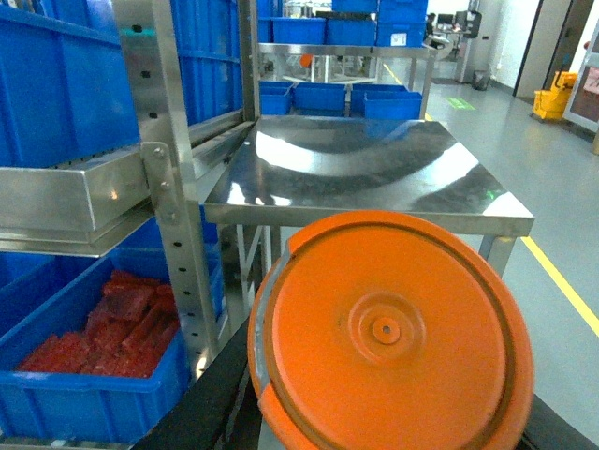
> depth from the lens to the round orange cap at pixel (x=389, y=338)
~6.6 centimeters
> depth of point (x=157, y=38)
~42.7 centimeters
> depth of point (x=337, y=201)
~65.1 centimeters
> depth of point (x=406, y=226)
~6.7 centimeters
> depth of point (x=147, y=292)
~98.5 centimeters
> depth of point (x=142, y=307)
~94.7 centimeters
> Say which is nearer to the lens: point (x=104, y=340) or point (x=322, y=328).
point (x=322, y=328)
